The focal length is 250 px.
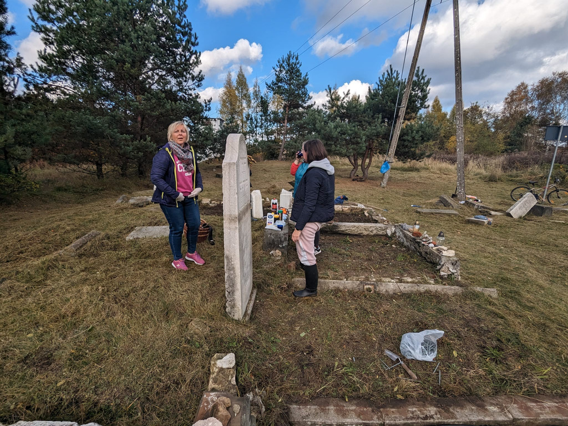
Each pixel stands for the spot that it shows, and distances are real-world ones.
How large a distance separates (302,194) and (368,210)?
13.8 feet

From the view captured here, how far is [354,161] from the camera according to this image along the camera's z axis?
47.0 ft

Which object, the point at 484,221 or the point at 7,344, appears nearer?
the point at 7,344

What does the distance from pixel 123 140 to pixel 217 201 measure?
4.49 meters

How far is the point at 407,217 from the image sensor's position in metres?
7.12

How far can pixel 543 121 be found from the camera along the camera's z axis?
2364cm

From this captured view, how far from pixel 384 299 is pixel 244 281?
5.89 feet

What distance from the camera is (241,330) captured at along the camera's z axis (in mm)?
2467

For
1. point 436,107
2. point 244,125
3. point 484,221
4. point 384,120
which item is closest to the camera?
point 484,221

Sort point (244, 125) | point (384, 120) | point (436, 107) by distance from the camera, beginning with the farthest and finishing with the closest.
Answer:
point (436, 107) > point (244, 125) > point (384, 120)

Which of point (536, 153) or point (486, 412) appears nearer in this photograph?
point (486, 412)

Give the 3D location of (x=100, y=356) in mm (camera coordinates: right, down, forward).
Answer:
(-1538, 1203, 2092)

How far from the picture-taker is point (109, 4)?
827 cm

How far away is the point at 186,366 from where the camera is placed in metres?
2.03

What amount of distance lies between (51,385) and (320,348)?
2.13 metres

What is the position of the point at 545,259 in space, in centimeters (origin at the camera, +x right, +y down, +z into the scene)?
(474, 84, 452)

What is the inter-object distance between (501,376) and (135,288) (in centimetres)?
383

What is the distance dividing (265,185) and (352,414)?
10558mm

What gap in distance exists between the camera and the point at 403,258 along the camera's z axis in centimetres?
435

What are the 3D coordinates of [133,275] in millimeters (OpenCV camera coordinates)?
(-2031, 849, 3363)

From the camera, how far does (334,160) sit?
2478 centimetres

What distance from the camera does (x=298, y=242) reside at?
299 centimetres

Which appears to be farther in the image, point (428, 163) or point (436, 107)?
point (436, 107)
